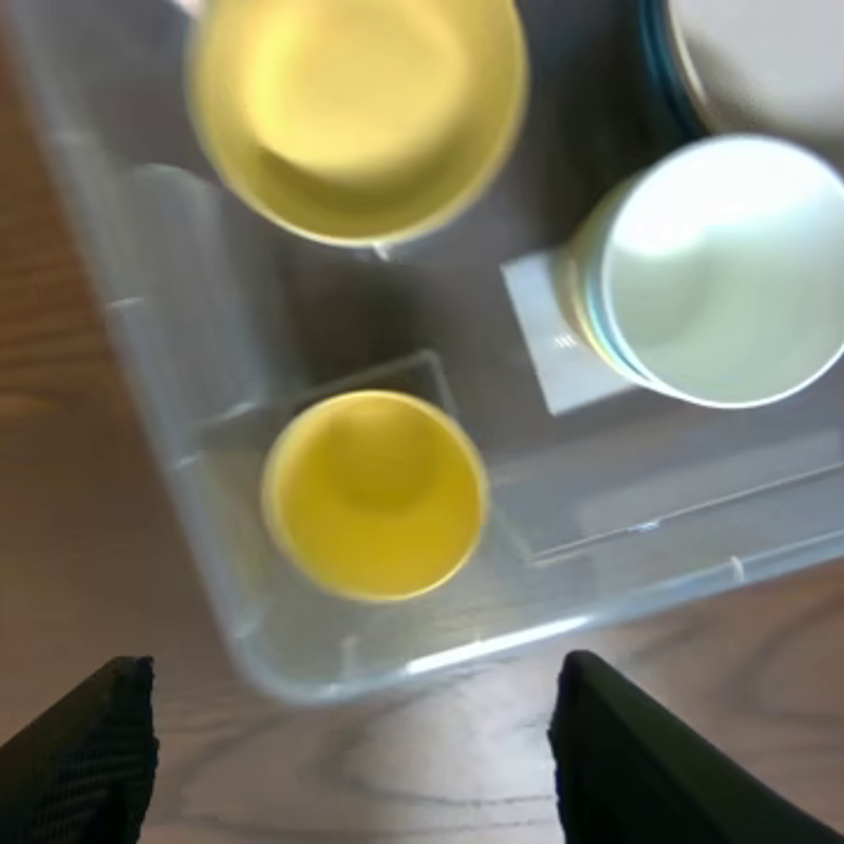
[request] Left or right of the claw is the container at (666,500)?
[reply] right
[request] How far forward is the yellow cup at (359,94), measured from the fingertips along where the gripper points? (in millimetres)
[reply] 268
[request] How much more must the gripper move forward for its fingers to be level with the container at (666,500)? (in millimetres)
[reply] 233
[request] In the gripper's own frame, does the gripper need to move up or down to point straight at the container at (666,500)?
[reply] down
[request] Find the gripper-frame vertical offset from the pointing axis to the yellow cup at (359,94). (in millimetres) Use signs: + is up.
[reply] 56
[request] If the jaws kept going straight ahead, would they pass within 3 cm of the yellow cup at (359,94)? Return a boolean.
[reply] false
